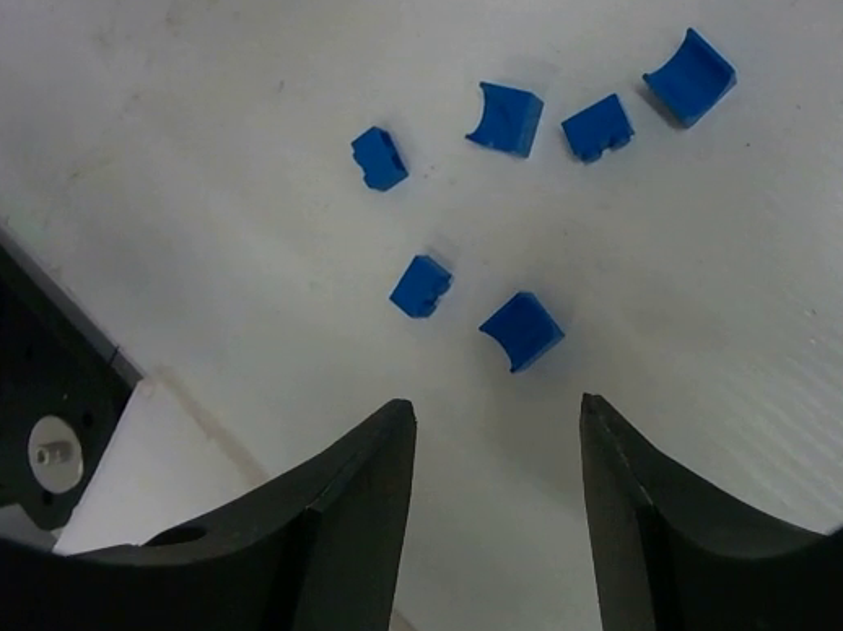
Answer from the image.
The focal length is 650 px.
In the wrist camera image, does the tiny dark blue lego at <690, 83> need to be moved right or left to be at the small blue brick at <376, 153>? left
Measured against the small blue brick at <376, 153>, does the tiny blue brick at <524, 330> sit left or right in the frame? right
Compared with 2.6 centimeters, is the small blue brick at <376, 153> wider? Write 1 for yes and 0 for no. 0
To reach the tiny dark blue lego at <690, 83>, which vertical direction in the picture must the tiny blue brick at <524, 330> travel? up
